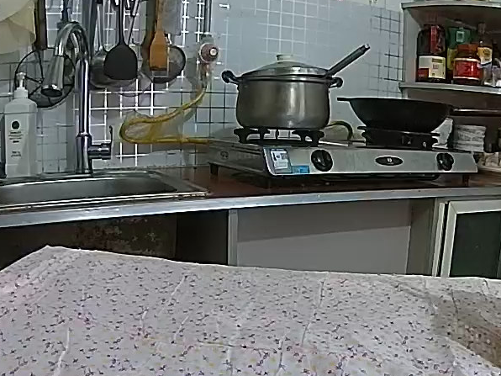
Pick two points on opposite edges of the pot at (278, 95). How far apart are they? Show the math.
Physical span ≈ 17.7 cm
Edge pixels: (295, 60), (303, 130)
Apparent span = √((303 − 295)² + (130 − 60)²) = 70 px
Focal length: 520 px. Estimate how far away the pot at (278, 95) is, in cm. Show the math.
Distance = focal length × physical span ÷ apparent span = 520 × 17.7 ÷ 70 = 131.5 cm
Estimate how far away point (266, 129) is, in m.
1.28
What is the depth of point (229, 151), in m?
1.30
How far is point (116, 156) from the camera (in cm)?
138.3
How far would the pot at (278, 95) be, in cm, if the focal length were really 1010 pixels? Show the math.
Distance = focal length × physical span ÷ apparent span = 1010 × 17.7 ÷ 70 = 255.4 cm
